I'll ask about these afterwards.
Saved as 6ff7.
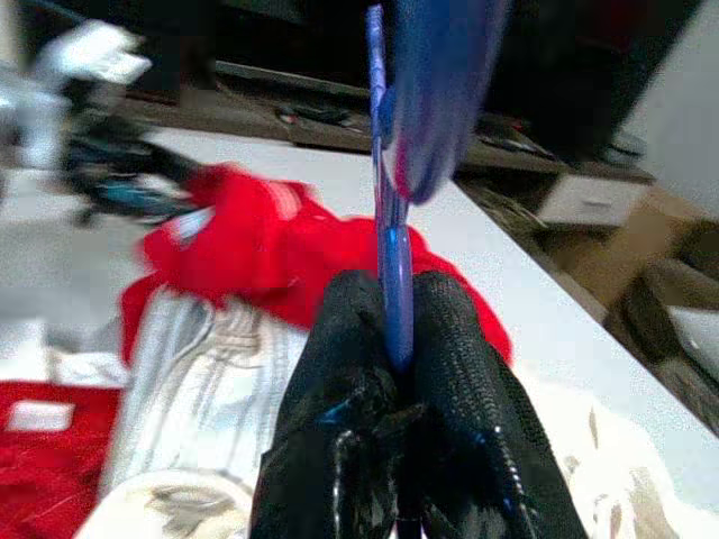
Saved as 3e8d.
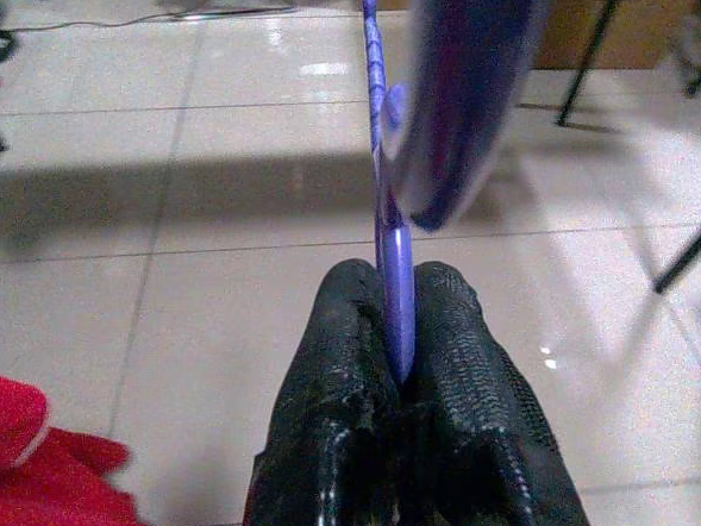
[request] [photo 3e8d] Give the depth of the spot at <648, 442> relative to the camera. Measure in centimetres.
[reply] 80.2 cm
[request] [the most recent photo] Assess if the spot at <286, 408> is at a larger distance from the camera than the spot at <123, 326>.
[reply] no
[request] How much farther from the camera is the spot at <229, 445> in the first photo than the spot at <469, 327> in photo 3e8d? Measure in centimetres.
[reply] 17.6 cm
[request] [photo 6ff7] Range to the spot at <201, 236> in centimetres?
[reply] 28.1 cm
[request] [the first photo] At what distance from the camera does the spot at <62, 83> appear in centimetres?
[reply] 25.8 cm
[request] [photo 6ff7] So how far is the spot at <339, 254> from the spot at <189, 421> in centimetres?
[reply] 13.1 cm
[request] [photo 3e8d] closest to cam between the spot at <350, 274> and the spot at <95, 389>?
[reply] the spot at <350, 274>
